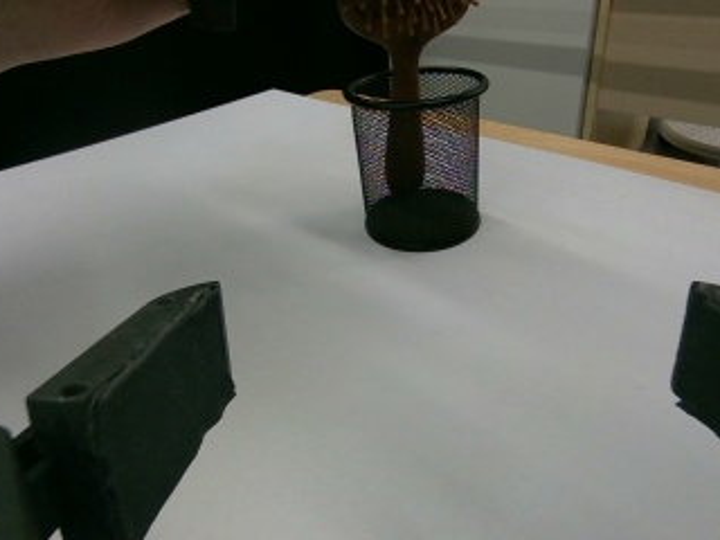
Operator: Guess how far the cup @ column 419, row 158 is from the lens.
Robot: Roughly 29 cm from the viewpoint.
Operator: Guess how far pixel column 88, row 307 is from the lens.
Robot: Roughly 31 cm from the viewpoint.
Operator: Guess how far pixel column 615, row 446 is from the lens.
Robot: Roughly 19 cm from the viewpoint.
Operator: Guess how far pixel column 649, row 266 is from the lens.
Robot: Roughly 28 cm from the viewpoint.
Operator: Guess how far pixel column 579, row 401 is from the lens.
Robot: Roughly 21 cm from the viewpoint.
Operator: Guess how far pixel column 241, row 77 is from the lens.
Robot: Roughly 117 cm from the viewpoint.
